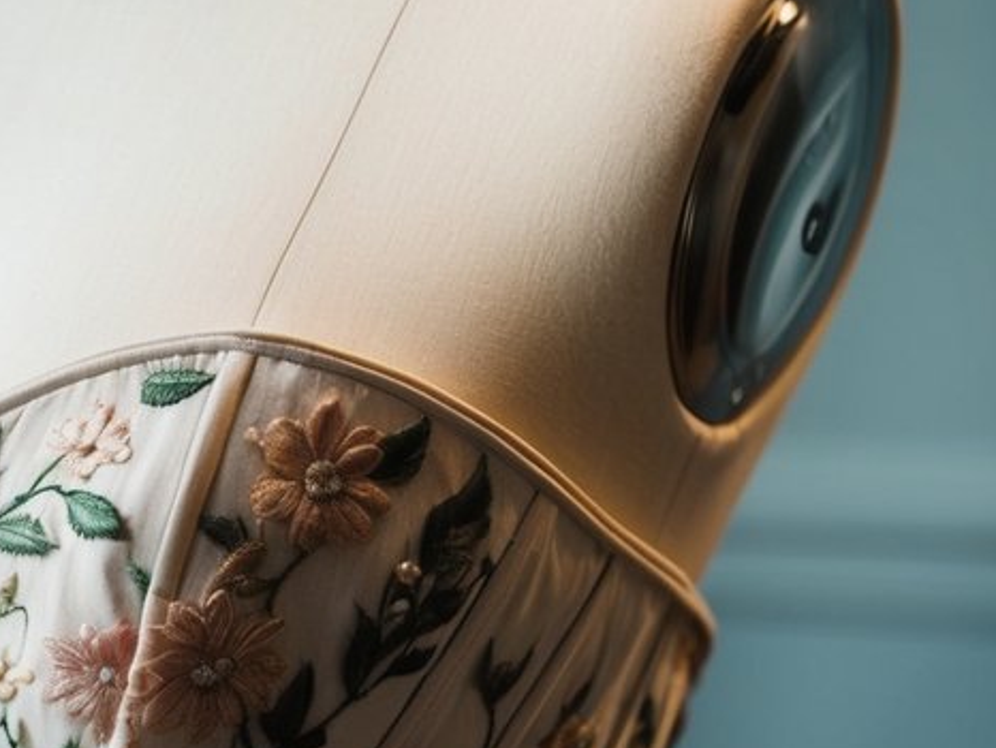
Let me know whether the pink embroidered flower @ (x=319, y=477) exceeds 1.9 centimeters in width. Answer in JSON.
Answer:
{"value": true}
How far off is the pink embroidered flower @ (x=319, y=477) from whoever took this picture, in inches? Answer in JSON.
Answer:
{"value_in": 37.5}
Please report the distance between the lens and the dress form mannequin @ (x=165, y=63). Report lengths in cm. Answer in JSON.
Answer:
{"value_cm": 103.0}
